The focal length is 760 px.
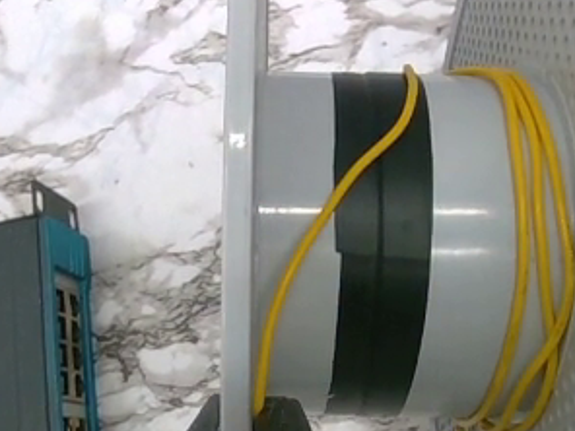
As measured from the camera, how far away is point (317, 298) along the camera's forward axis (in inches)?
5.74

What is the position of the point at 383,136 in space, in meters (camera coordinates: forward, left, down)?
(0.152, -0.019, -0.015)

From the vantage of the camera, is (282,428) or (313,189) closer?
(282,428)

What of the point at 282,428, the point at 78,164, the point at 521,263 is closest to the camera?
the point at 282,428

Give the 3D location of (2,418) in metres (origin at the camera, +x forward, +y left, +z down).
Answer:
(0.355, 0.137, 0.097)

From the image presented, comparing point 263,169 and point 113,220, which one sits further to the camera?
point 113,220

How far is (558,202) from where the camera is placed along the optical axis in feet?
0.47

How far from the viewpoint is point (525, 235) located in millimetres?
143

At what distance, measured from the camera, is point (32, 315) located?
367 mm

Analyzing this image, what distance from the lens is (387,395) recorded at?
15.7 centimetres

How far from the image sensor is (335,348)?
15.0cm

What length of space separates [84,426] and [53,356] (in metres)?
0.04

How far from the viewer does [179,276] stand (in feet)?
1.31

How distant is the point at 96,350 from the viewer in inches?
15.77

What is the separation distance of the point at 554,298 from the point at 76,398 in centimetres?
29.2

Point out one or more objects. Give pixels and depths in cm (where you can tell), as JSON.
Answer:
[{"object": "thin yellow-orange cable", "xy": [529, 235]}, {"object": "grey spool", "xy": [461, 218], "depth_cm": 14.6}]

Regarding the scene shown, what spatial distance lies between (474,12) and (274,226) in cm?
9.5

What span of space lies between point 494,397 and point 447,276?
0.03 metres
